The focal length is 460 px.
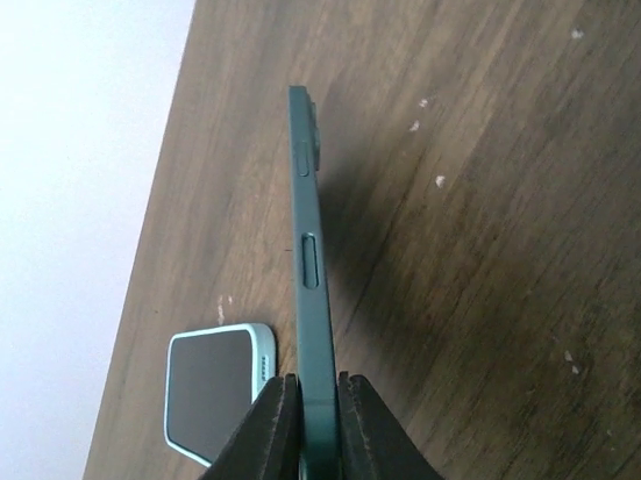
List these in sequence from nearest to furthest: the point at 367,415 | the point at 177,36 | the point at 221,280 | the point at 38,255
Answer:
the point at 367,415 < the point at 221,280 < the point at 177,36 < the point at 38,255

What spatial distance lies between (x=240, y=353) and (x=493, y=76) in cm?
17.0

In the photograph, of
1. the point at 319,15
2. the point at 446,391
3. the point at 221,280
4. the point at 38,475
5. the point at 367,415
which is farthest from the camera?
the point at 38,475

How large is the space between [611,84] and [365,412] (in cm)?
9.3

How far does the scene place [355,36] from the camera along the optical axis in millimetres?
199

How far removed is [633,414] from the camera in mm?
94

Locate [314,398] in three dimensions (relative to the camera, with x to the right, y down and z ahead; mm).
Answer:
(-1, 30, 87)

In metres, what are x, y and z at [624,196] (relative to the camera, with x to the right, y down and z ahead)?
(0.067, -0.010, 0.100)

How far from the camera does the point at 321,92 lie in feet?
0.72

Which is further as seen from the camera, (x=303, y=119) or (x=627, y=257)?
(x=303, y=119)

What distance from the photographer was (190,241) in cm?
36.8

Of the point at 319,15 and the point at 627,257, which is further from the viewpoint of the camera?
the point at 319,15

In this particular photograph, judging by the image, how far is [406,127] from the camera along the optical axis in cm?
16.3

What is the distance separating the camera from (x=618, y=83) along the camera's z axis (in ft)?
0.34

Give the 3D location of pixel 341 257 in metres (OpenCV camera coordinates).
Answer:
(0.008, 0.007, 0.188)

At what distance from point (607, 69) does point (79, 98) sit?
47.6 cm

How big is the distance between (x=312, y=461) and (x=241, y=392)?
15.2cm

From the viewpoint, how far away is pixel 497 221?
127mm

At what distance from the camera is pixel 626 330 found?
0.317ft

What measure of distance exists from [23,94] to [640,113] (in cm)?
49.7

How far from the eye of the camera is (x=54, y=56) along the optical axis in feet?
1.40

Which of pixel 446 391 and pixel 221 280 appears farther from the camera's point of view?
pixel 221 280

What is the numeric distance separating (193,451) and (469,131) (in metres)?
0.24
